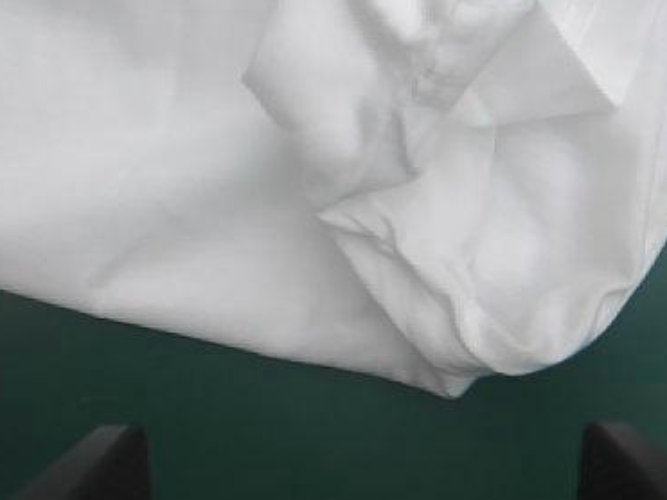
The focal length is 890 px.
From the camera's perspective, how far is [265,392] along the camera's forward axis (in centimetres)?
25.3

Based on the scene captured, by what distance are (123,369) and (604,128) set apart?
151mm

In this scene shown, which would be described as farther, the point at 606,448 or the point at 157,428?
the point at 157,428

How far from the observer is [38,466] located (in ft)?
0.88

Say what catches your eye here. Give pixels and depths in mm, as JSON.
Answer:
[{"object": "T-shirt", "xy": [475, 317], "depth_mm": 217}]

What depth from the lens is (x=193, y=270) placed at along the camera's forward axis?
0.25m

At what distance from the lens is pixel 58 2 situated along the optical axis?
25.6 cm

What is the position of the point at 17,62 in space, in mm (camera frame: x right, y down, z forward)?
(-91, -54, 260)

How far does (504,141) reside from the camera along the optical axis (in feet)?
0.69

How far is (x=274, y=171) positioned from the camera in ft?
0.79

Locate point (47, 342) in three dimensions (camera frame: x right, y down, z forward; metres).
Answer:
(-0.085, 0.028, 0.266)

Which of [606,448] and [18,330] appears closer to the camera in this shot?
[606,448]

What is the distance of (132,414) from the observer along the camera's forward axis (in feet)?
0.86

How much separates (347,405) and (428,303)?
0.04 meters

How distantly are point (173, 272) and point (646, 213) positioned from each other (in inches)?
4.94

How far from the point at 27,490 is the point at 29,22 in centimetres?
19.1

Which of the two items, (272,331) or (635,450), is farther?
(272,331)

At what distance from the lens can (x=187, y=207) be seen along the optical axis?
0.810 feet
